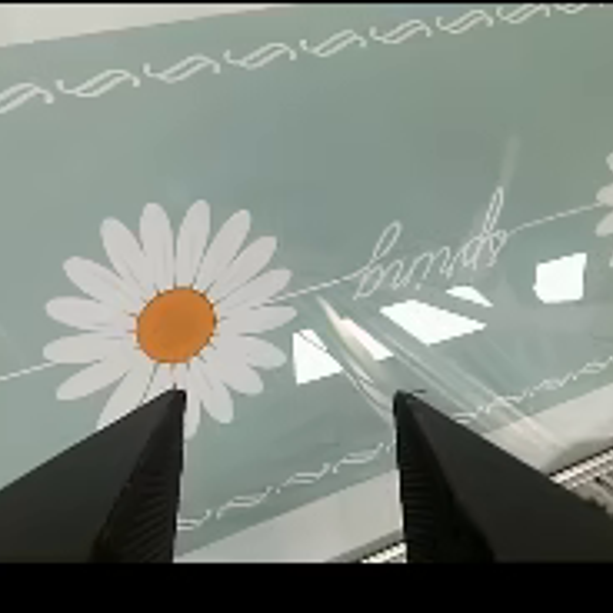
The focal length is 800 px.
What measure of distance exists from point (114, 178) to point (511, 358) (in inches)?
10.14

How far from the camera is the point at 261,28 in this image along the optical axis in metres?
0.33

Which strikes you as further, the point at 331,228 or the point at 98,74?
the point at 331,228

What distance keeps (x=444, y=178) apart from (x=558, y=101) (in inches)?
2.98

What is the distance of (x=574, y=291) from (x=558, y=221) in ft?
0.17

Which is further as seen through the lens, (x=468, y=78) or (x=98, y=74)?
(x=468, y=78)

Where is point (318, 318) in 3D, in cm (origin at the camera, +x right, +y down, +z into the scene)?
(0.6, 0.6, 39.4)

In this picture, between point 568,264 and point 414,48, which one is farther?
point 568,264

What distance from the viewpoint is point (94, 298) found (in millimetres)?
338

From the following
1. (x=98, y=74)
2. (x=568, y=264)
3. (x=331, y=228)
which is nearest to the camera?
(x=98, y=74)

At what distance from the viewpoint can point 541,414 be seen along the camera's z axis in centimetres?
49.8

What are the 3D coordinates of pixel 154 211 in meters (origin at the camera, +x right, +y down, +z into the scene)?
(-0.064, -0.040, 0.335)

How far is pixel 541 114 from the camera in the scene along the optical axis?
41.0 centimetres

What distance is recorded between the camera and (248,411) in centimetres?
39.5

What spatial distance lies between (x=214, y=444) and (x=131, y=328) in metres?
0.08

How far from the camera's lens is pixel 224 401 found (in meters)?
0.39

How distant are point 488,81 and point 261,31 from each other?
0.403 ft

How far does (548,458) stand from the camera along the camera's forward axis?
20.40 inches

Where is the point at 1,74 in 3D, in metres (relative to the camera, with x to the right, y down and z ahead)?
(-0.111, -0.084, 0.289)

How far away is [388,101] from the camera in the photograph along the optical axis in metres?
0.37

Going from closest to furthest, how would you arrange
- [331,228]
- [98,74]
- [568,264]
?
1. [98,74]
2. [331,228]
3. [568,264]

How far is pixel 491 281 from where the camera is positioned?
0.44 metres
